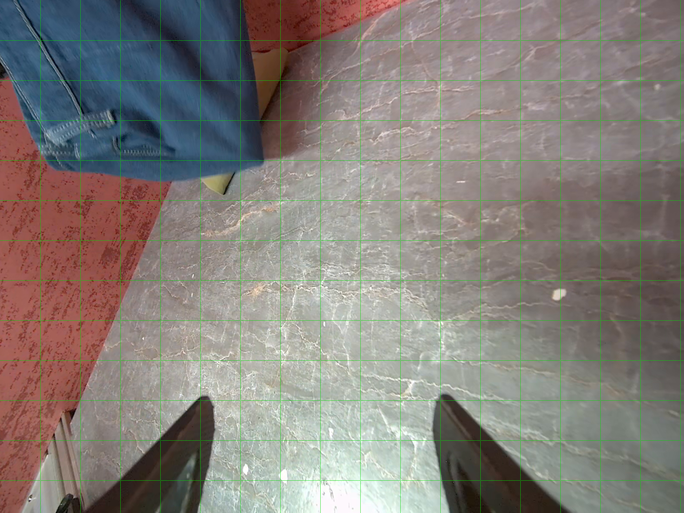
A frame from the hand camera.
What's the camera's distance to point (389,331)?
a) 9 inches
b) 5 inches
a)
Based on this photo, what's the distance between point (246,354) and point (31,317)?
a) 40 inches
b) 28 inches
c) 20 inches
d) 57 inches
c)
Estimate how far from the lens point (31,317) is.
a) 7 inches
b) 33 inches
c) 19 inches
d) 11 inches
c)
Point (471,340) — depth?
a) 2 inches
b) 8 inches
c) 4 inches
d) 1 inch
b)
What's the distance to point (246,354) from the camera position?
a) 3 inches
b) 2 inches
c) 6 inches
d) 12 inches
d)
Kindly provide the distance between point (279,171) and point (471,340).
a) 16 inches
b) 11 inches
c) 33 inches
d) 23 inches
b)
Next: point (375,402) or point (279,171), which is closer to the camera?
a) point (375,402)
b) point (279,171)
a)
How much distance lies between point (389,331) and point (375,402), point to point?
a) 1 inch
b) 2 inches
b)
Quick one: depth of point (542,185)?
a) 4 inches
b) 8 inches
b)
